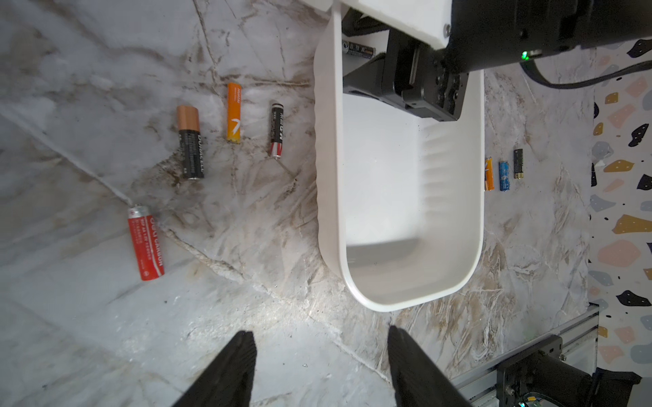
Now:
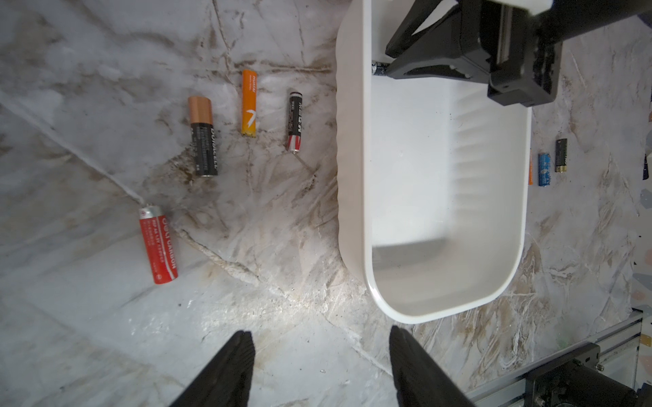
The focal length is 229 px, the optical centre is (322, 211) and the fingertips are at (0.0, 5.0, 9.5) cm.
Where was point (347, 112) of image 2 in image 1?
[324, 122]
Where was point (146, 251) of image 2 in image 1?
[134, 249]
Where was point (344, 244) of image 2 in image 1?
[324, 243]
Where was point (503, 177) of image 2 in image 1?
[464, 181]
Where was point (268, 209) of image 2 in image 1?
[252, 210]
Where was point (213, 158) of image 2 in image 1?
[200, 162]
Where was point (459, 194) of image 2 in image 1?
[428, 198]
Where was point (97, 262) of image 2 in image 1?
[84, 260]
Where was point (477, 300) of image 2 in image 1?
[443, 291]
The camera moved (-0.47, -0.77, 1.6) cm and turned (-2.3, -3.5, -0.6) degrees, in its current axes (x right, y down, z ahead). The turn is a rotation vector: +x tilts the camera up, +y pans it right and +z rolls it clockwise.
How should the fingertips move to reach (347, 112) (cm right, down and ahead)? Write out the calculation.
Same point in image 1: (324, 122)
Lens distortion: small
Without the rotation = (324, 122) rotated by (2.3, 3.5, 0.6) degrees = (339, 111)
Shift in x = 339 - 347 = -8 px, too small to triangulate
Estimated depth ≈ 15.7 cm
Right of the camera ≈ 1.8 cm
Down from the camera ≈ -6.4 cm
Offset = (right, down, depth) - fingertips = (1.8, -6.4, 15.7) - (0.0, 5.0, 9.5) = (1.8, -11.4, 6.2) cm
Between the fingers? no
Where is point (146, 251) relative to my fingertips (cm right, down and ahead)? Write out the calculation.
Same point in image 1: (134, 249)
Lens distortion: small
Without the rotation = (134, 249) rotated by (2.3, 3.5, 0.6) degrees = (157, 236)
Shift in y = 236 - 251 = -15 px
Pixels from centre = 236 - 211 = 25 px
Depth = (focal length × move down - pixels from centre × move ahead) / shift = (229 × (-0.77) - 25 × 1.6) / (-15) = (-176.33 - 40) / (-15) = -216.33 / (-15) = 14.4 cm
Right of the camera ≈ -11.0 cm
Down from the camera ≈ 2.3 cm
Offset = (right, down, depth) - fingertips = (-11.0, 2.3, 14.4) - (0.0, 5.0, 9.5) = (-11.0, -2.7, 4.9) cm
Between the fingers? no
